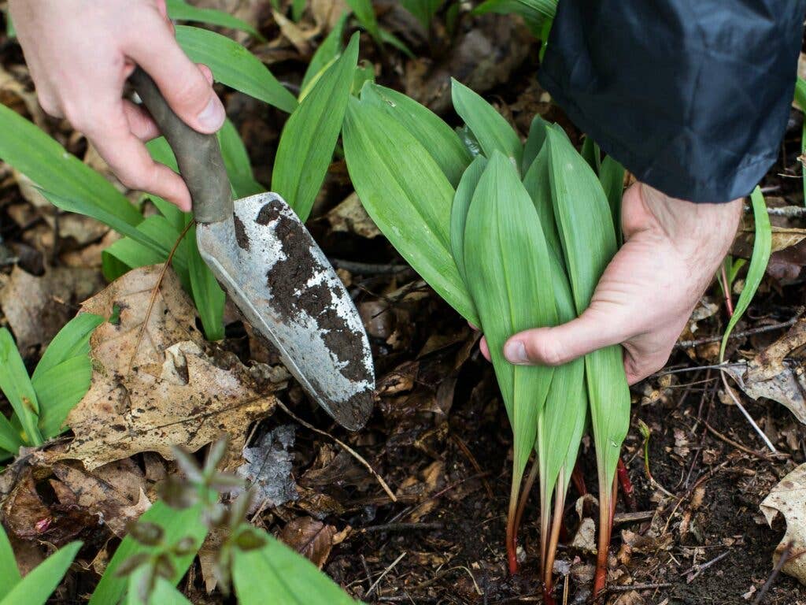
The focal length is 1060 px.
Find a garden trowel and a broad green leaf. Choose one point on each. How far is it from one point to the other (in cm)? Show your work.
Garden trowel: at (273, 272), depth ≈ 62.2 cm
Broad green leaf: at (584, 277), depth ≈ 59.1 cm
Difference across the image ≈ 17.8 cm
Depth difference = 62.2 − 59.1 = 3.1 cm
Total distance = √(difference across the image² + depth difference²) = √(17.8² + 3.1²) = 18.1 cm
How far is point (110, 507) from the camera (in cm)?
61.4
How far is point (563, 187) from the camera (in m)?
0.59
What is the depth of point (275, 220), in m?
0.63
